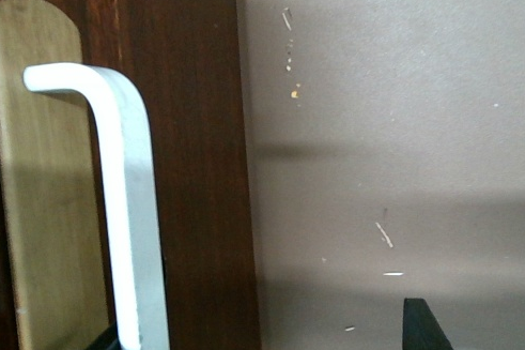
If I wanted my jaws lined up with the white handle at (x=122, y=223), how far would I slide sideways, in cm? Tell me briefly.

4.1 centimetres to the left, approximately.

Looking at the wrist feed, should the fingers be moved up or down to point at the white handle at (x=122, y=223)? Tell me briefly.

Needs to go up.

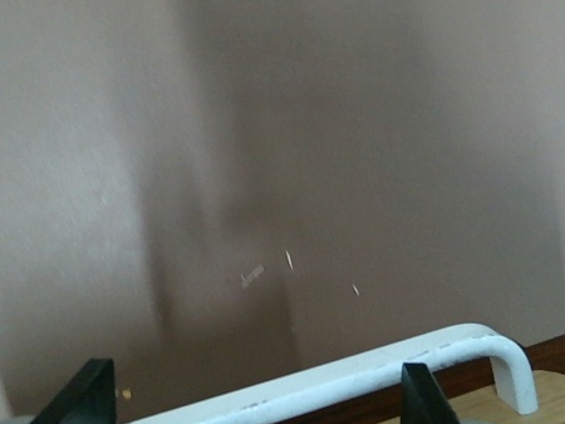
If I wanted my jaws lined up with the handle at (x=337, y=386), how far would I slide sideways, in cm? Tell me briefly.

2.6 centimetres to the right, approximately.

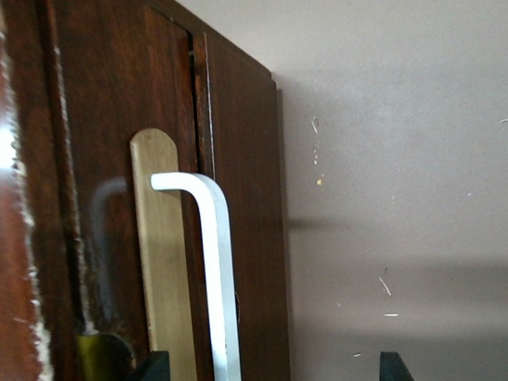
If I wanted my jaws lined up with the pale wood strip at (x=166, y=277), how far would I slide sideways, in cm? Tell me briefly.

4.9 centimetres to the left, approximately.

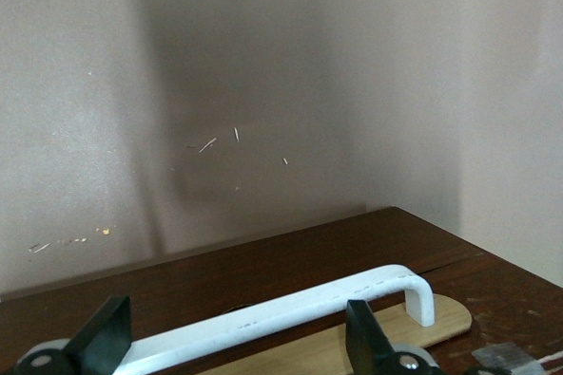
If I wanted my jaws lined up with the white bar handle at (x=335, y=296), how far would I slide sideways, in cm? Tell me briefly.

4.3 centimetres to the right, approximately.

